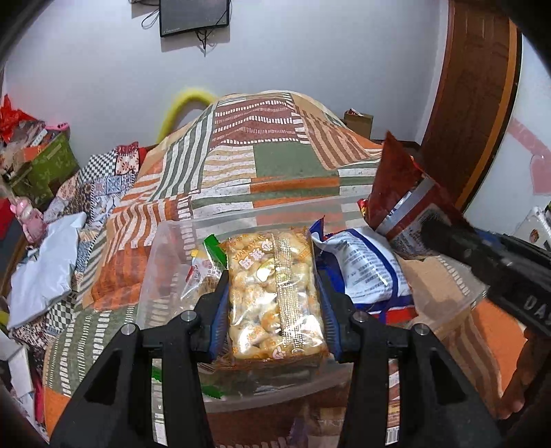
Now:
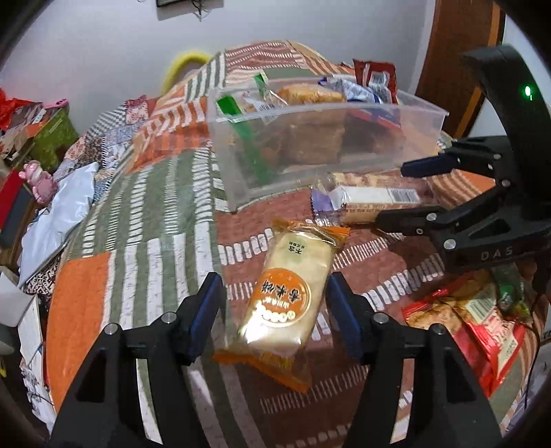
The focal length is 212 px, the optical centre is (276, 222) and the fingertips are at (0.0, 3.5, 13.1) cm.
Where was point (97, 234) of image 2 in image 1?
[70, 373]
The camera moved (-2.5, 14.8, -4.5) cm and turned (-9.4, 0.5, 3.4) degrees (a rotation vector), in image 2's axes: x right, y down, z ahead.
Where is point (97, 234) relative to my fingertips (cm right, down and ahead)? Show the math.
Same point in image 1: (70, 373)
Lens distortion: too large to triangulate
Depth ~ 15.6 cm
Right of the camera ~ -18.0 cm
Down from the camera ~ 1.2 cm
From the fingertips = (right, down, depth) - fingertips = (-18.0, 1.2, 15.6) - (0.0, 3.5, 13.1) = (-18.0, -2.3, 2.5) cm
Between the fingers? no
